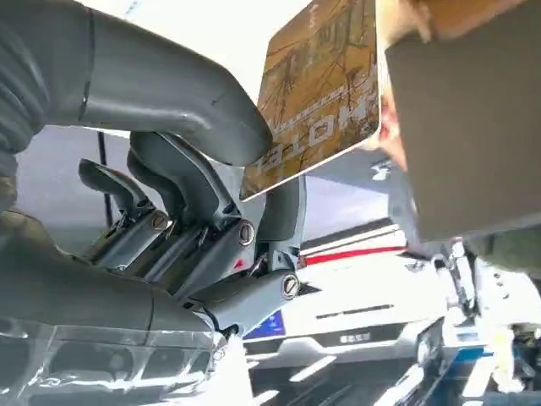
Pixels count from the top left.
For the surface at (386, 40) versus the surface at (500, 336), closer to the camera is the surface at (386, 40).
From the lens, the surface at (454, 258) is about 1.954 metres away.
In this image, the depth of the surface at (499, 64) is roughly 0.326 metres.
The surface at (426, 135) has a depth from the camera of 0.350 metres.
